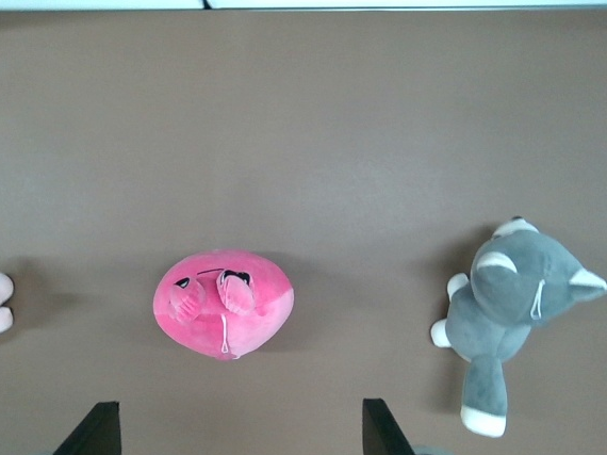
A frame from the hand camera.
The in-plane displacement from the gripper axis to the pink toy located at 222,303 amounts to 41 mm left and 31 mm down.
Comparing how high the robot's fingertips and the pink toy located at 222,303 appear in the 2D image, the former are lower.
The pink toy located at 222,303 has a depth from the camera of 484 mm.
